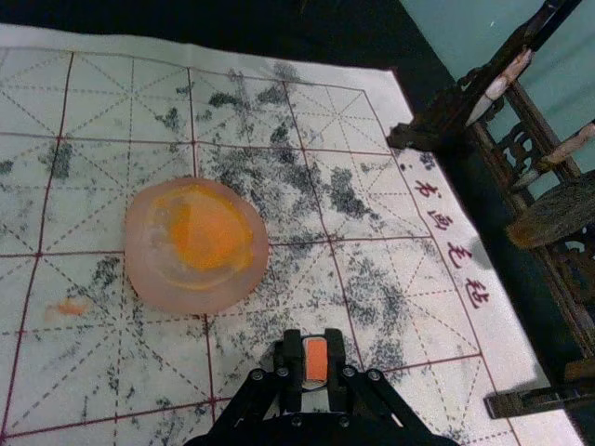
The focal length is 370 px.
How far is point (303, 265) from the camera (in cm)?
27.3
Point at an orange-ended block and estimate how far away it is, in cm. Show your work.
Location: (317, 360)
Edge pixels: (316, 338), (316, 380)
Span in the image = 380 - 338 = 42 px
True span ≈ 1.7 cm
Distance = focal length · true span / span in the image = 370 · 1.7 / 42 = 15.0 cm
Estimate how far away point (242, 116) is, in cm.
34.3
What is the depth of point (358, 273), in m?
0.28
